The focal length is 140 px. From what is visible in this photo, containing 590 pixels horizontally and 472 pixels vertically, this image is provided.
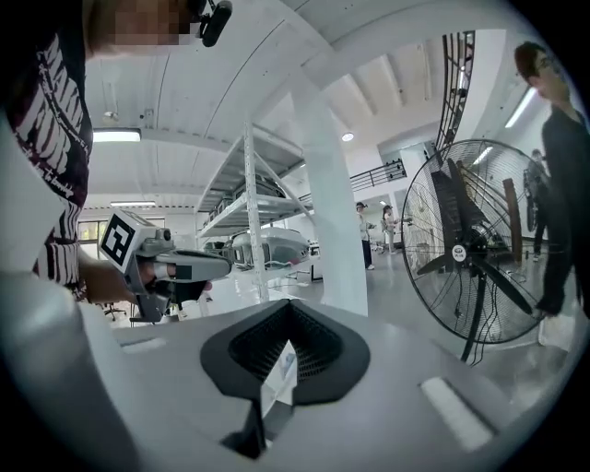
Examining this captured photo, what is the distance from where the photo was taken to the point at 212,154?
208.7 cm

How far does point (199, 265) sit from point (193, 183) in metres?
3.815

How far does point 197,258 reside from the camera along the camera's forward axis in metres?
0.173

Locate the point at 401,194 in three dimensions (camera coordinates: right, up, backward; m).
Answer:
(3.753, 1.342, -4.055)

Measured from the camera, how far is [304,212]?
92.5cm

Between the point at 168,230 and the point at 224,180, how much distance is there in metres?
1.206

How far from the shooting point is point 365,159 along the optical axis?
5.224 meters

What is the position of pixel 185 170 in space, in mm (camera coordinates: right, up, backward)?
(-2202, 1277, -2284)

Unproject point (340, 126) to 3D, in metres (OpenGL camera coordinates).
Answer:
(1.897, 4.281, -4.681)

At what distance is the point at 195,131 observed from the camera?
4.825 ft

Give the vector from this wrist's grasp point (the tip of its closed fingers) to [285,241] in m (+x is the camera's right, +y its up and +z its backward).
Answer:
(-0.042, -0.002, -0.696)

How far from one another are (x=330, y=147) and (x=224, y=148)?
6.203ft

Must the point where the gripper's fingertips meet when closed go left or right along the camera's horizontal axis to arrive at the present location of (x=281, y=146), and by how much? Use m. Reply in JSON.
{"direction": "left", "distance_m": 0.079}

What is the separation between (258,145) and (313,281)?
247.3cm

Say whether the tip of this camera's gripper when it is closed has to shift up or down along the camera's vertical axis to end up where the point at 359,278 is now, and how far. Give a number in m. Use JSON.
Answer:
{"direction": "down", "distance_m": 0.246}

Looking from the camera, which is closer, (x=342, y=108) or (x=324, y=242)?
(x=324, y=242)

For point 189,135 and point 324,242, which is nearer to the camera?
point 324,242

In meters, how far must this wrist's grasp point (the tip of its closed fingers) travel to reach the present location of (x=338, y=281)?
0.813

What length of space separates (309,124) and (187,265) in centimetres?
115.4

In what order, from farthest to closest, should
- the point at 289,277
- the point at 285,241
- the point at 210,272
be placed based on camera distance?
the point at 289,277 > the point at 285,241 > the point at 210,272

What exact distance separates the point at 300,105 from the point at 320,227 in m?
1.038

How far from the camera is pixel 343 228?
817 mm

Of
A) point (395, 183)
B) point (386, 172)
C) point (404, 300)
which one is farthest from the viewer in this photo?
point (386, 172)

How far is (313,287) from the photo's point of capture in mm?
2375

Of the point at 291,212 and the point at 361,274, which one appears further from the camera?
the point at 291,212

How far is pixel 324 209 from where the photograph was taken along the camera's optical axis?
869mm

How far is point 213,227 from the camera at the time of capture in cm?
123.8
